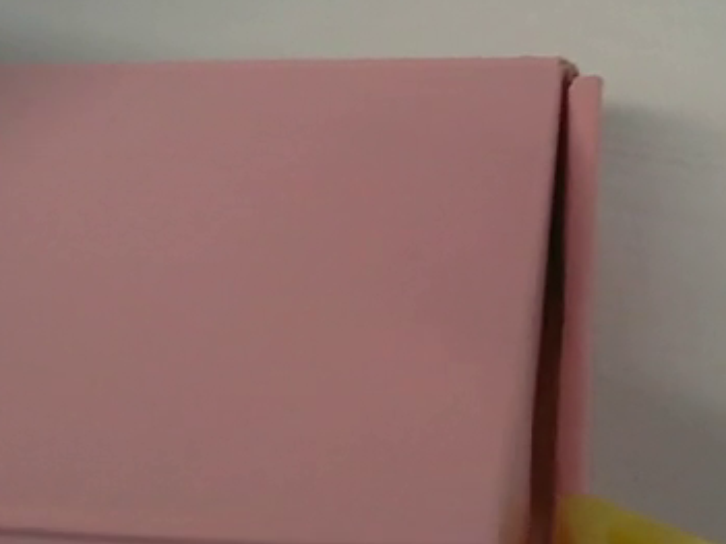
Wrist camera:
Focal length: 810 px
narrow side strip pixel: (580, 272)
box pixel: (193, 292)
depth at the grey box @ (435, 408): Not found.
